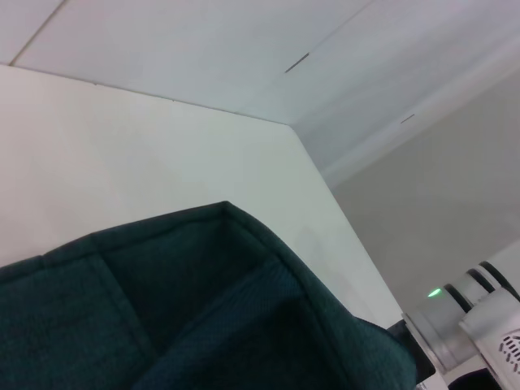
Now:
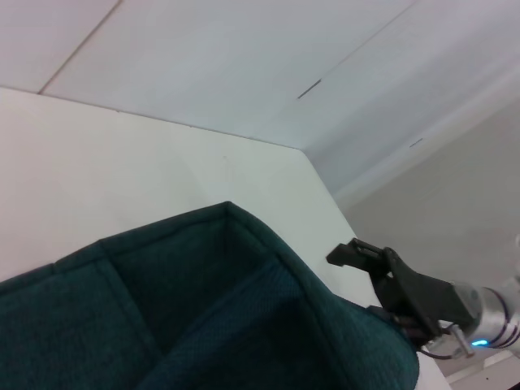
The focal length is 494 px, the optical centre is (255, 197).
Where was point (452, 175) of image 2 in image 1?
[443, 152]
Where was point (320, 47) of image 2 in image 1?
[308, 19]
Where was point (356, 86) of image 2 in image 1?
[345, 60]
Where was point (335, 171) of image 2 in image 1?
[325, 147]
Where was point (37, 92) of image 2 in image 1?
[9, 63]
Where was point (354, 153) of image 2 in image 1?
[344, 129]
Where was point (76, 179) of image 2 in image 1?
[50, 155]
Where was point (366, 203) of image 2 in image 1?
[355, 179]
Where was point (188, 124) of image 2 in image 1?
[172, 98]
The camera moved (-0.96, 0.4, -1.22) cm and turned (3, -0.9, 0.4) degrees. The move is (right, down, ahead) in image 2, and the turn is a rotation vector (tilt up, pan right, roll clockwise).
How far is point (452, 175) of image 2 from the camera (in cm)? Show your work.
In image 1: (443, 152)
Lens distortion: small
With the camera's turn undone = (443, 152) rotated by (-3, 0.9, -0.4) degrees = (451, 176)
Parallax in x = 451 - 452 = -1 px, too small to triangulate
Depth ≈ 146.6 cm
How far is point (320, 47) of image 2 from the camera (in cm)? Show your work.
In image 1: (308, 19)
Lens distortion: small
With the camera's turn undone = (308, 19) rotated by (-3, 0.9, -0.4) degrees = (314, 47)
Parallax in x = 314 - 320 = -6 px, too small to triangulate
Depth ≈ 62.1 cm
